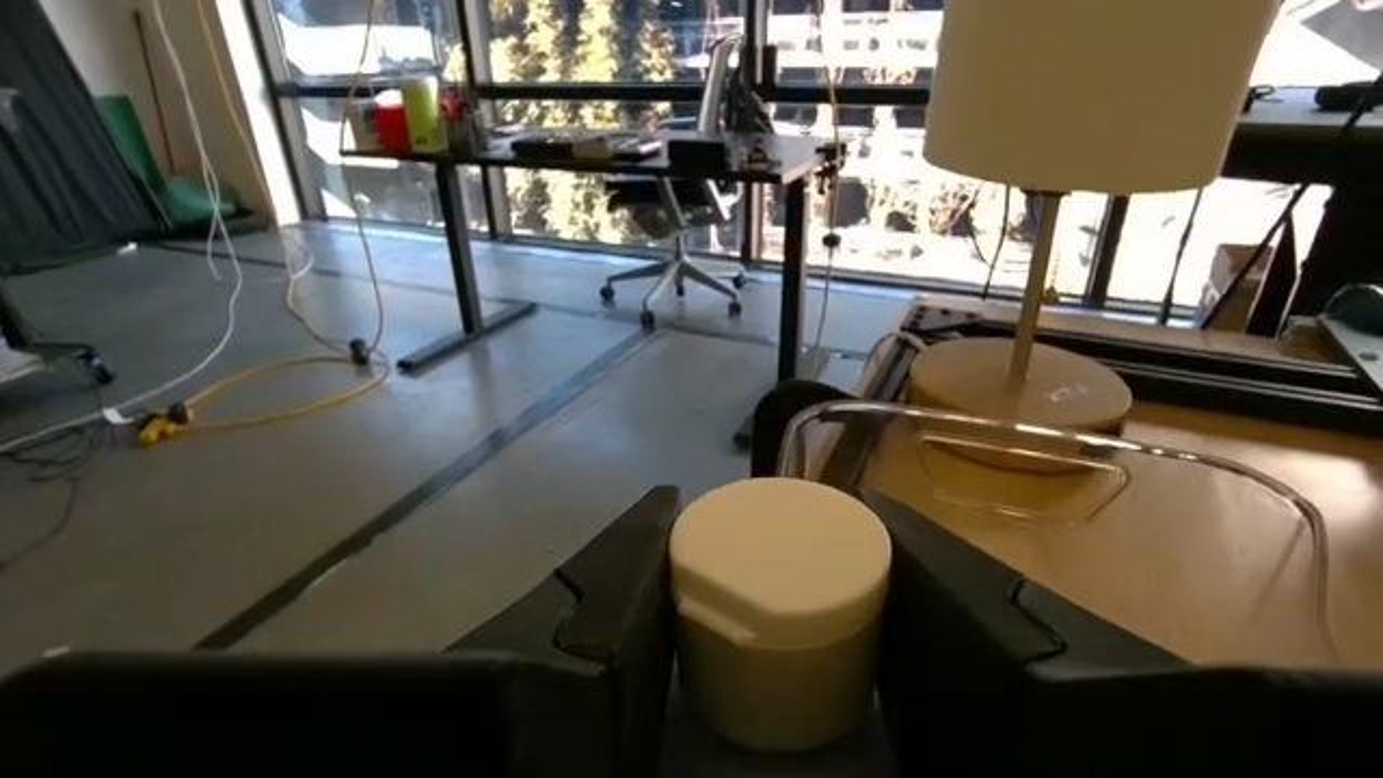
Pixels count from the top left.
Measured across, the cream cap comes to 2.5 cm.
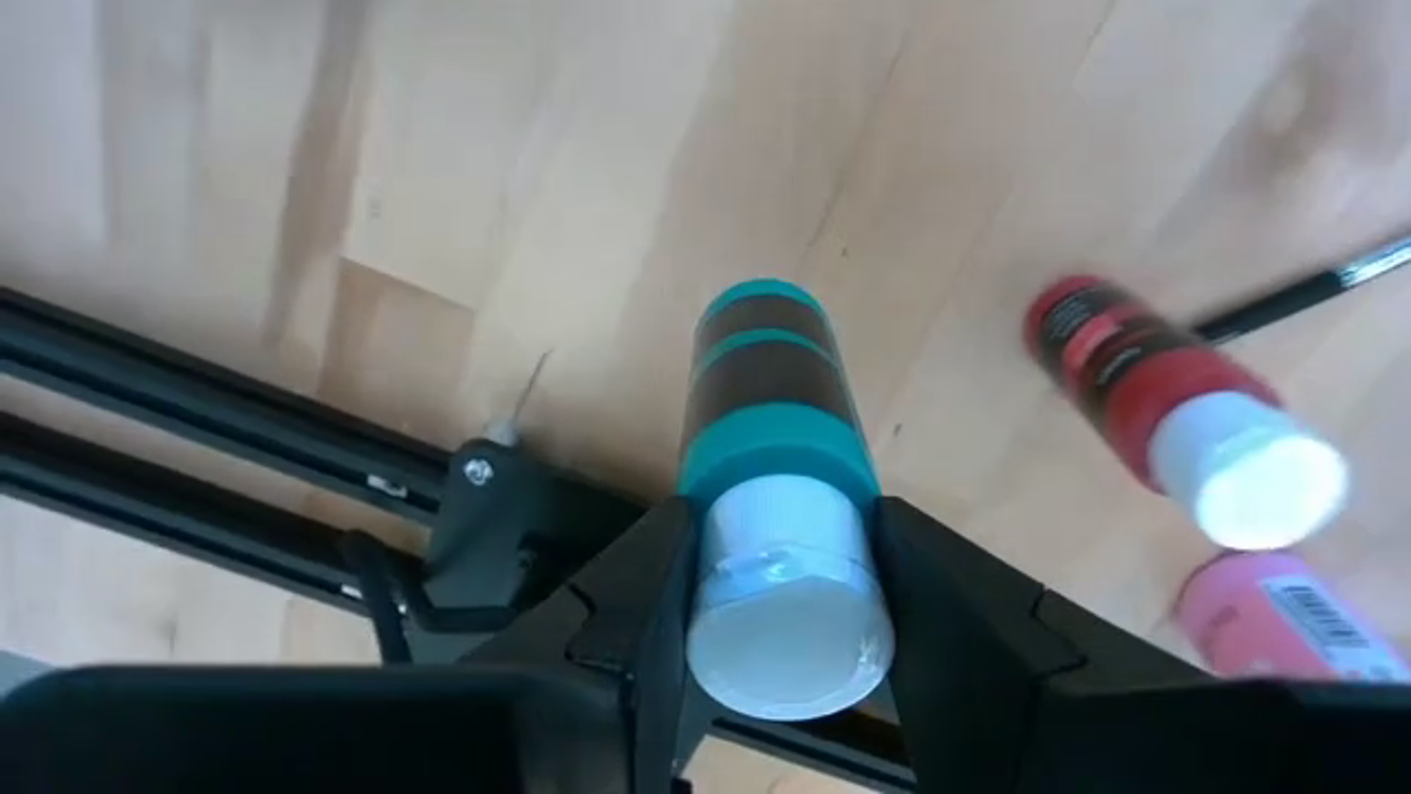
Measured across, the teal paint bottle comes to 2.6 cm.
